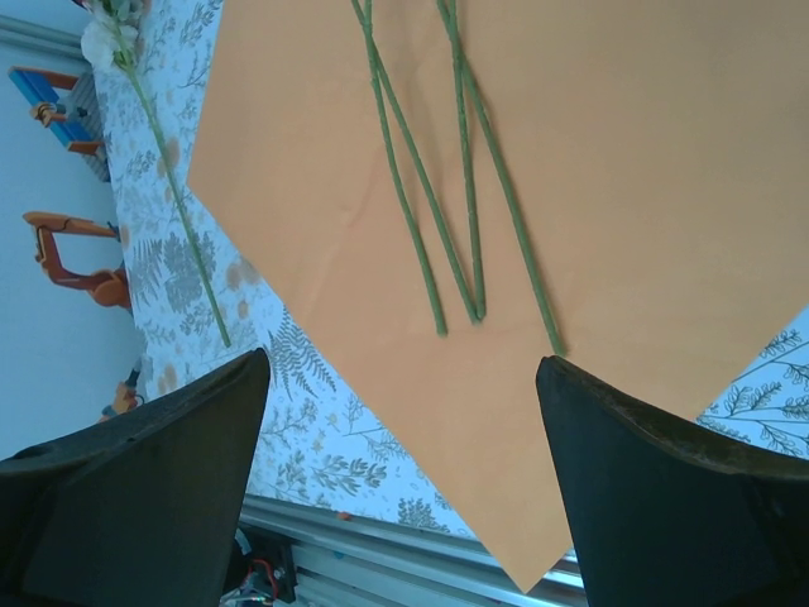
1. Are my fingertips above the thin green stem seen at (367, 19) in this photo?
No.
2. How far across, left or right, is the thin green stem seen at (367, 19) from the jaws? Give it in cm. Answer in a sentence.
Taken left-right from the claw, the thin green stem seen at (367, 19) is located 3.0 cm left.
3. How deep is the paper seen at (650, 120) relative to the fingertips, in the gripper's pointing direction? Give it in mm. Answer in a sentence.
Along where the gripper points, the separation between its tips and the paper seen at (650, 120) is 153 mm.
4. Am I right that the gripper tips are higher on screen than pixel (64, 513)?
Yes.
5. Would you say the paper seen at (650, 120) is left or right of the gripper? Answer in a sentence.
To line up with the paper seen at (650, 120), the gripper must shift right.
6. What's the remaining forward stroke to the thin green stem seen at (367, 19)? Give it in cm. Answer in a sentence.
The approach-axis offset between the TCP and the thin green stem seen at (367, 19) is 32.0 cm.
